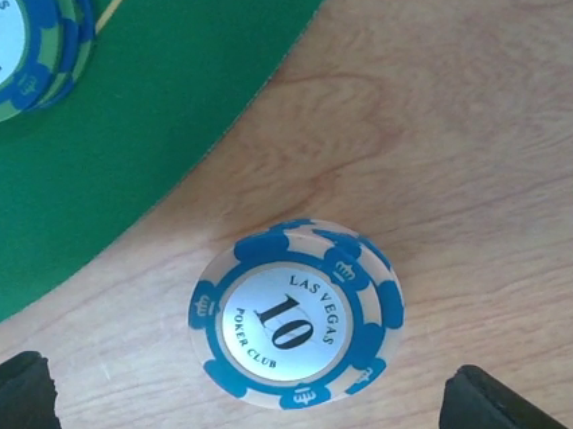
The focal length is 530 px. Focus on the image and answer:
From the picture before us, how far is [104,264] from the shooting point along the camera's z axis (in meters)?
0.130

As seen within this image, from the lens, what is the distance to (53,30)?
0.340 ft

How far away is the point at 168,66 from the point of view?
11.6 centimetres

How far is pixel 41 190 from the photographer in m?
0.122

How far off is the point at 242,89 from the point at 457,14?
0.163ft

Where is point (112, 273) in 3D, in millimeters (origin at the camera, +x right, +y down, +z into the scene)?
(-44, 15, 130)

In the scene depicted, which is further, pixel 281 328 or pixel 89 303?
pixel 89 303

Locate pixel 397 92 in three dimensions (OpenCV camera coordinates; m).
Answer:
(0.025, -0.028, 0.121)

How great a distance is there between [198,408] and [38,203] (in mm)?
68

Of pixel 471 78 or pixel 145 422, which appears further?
pixel 145 422

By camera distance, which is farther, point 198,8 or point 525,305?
point 525,305

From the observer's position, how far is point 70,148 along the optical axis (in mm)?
120

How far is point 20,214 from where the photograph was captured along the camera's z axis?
124 millimetres

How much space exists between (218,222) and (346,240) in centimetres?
3.4

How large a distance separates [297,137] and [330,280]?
36mm

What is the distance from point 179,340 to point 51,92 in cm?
6.9

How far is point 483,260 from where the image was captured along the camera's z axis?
5.18 inches

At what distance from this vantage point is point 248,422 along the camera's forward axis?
0.466 ft

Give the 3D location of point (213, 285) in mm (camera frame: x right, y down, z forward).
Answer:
(-15, 14, 107)

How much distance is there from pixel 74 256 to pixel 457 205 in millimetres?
94

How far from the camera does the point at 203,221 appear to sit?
0.418ft
